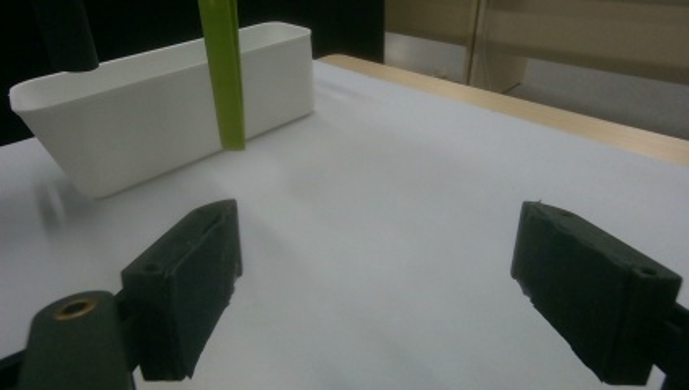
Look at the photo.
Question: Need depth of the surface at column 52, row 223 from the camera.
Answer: I'd estimate 30.7 cm.

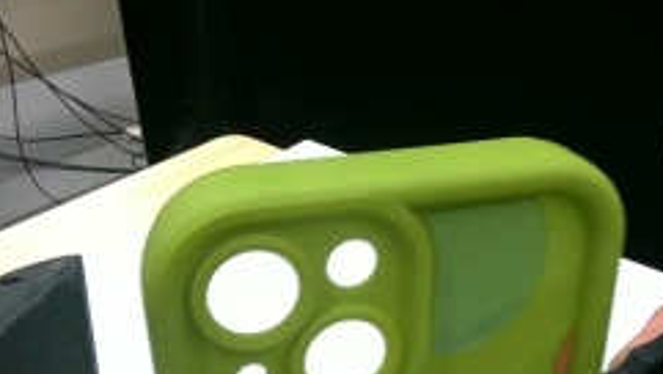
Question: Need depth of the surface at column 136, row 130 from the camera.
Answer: I'd estimate 200.4 cm.

